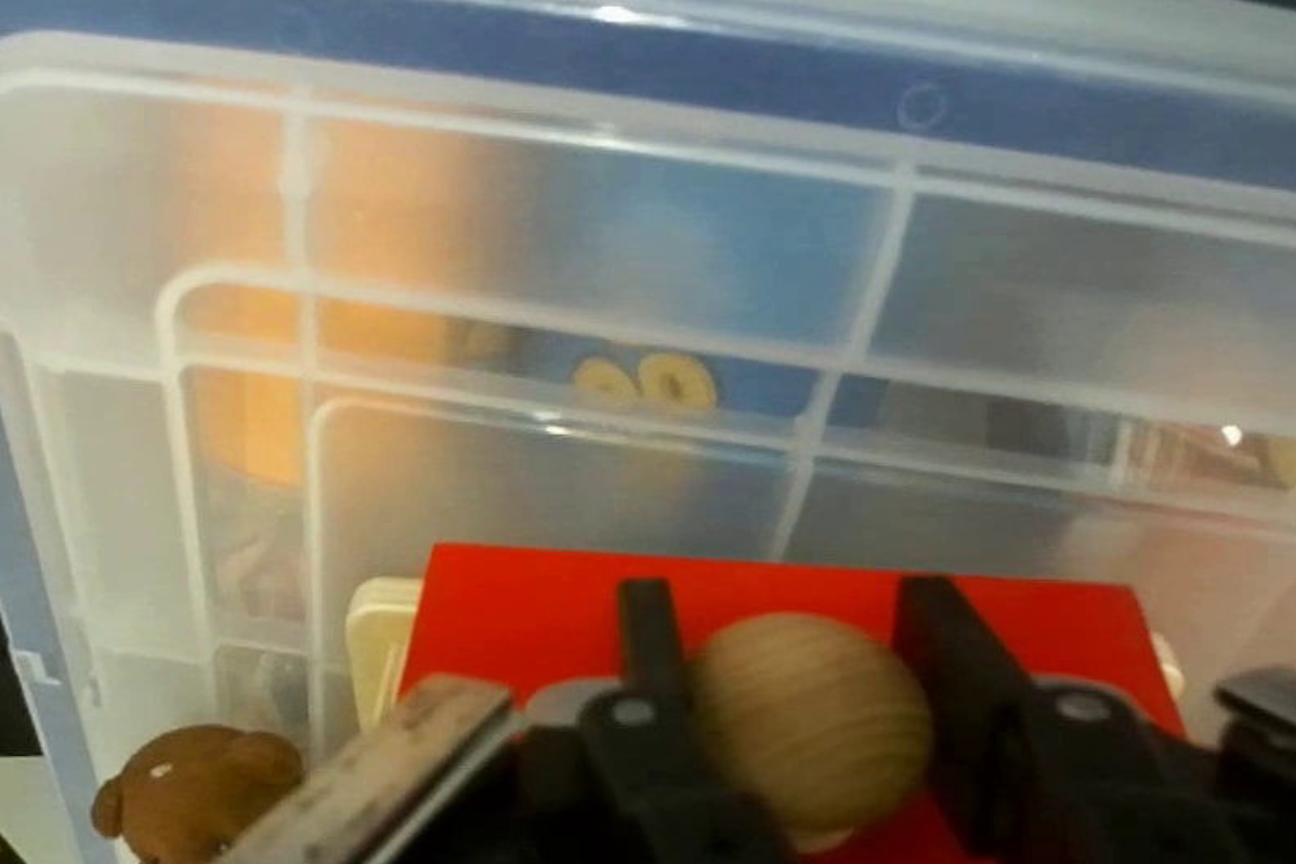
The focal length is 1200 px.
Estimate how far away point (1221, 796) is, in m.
0.120
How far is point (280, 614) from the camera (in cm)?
23.7
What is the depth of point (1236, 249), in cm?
16.8
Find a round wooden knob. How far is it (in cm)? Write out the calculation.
Location: (809, 696)
Edge pixels: (724, 629), (899, 805)
Size in pixels = √((899 − 724)² + (805 − 629)²) = 248 px
Physical size ≈ 3.1 cm
Depth = focal length × physical size ÷ size in pixels = 1200 × 3.1 ÷ 248 = 15.0 cm
